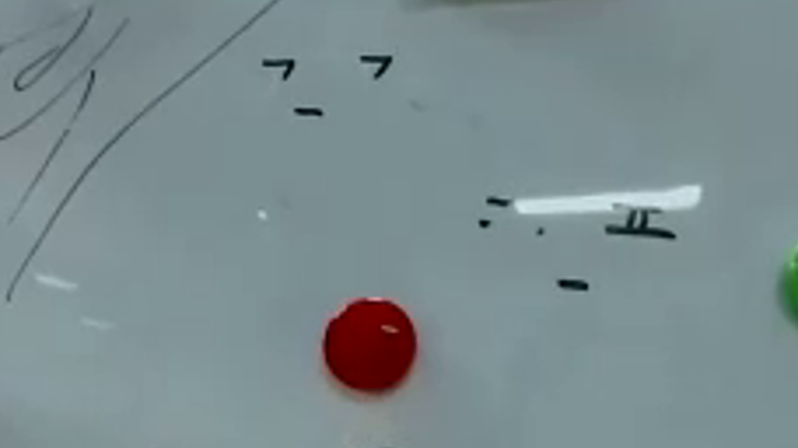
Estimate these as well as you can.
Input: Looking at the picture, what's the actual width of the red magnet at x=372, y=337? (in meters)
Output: It measures about 0.030 m.
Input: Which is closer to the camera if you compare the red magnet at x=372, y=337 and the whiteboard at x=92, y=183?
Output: Pretty sure it's the red magnet.
